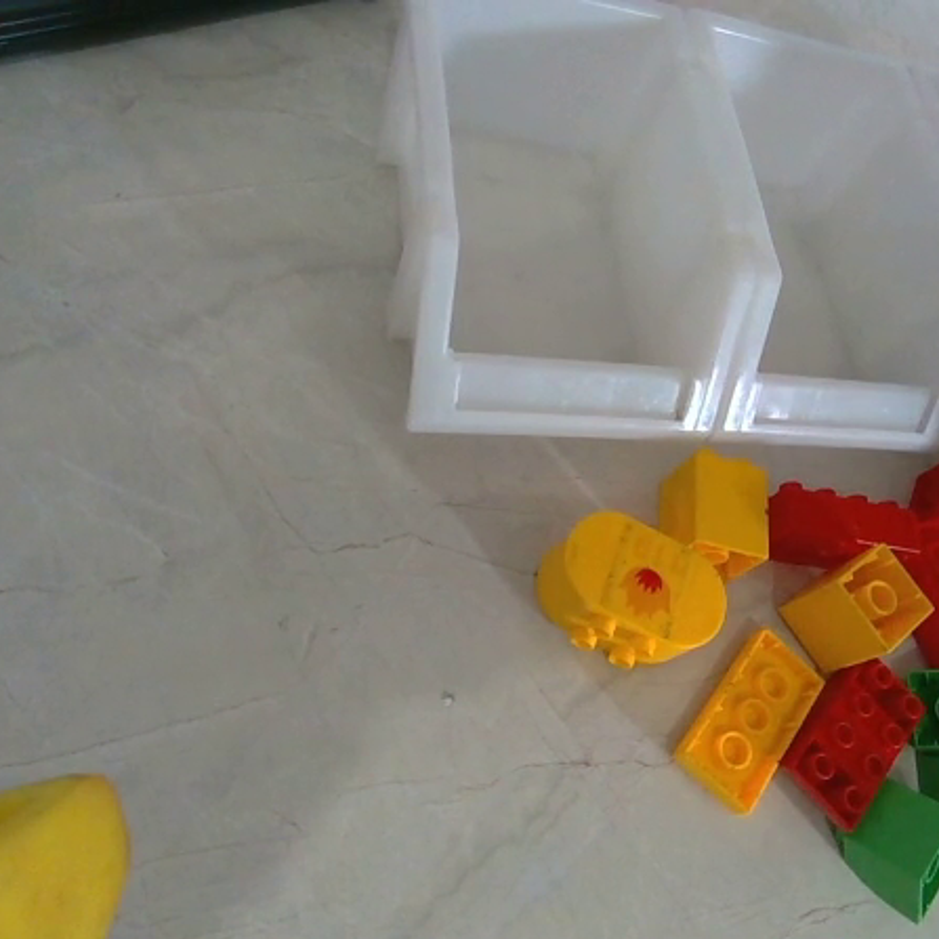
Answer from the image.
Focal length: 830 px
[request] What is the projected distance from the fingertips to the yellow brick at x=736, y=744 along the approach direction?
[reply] 16.4 centimeters
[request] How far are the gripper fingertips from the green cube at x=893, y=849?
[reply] 24.8 centimeters
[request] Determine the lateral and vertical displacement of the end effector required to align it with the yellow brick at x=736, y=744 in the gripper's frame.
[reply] 7.5 centimeters to the right / 13.8 centimeters down
